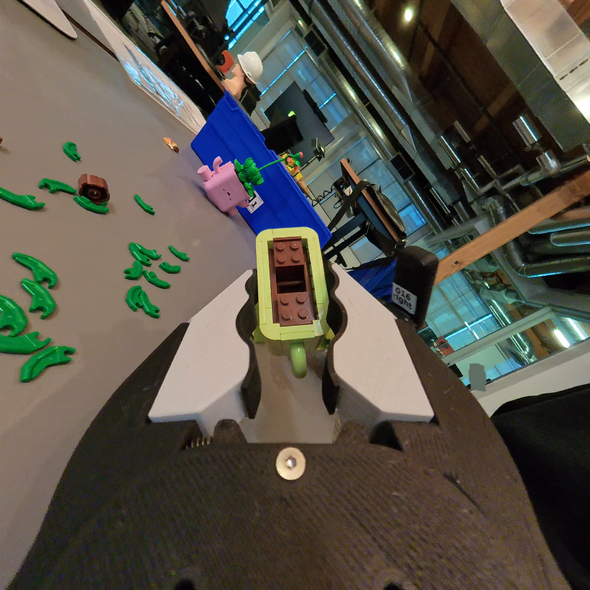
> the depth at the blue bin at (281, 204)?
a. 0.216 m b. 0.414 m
b. 0.414 m
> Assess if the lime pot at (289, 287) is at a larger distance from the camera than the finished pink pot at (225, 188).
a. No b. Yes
a. No
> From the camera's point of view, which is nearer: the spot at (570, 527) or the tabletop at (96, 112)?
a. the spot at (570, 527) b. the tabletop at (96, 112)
a. the spot at (570, 527)
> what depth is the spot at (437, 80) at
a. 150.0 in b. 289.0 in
a. 150.0 in
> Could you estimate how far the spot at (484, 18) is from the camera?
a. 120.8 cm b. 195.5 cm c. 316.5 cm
b. 195.5 cm
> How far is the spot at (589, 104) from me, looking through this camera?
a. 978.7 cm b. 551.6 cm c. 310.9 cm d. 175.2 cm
d. 175.2 cm
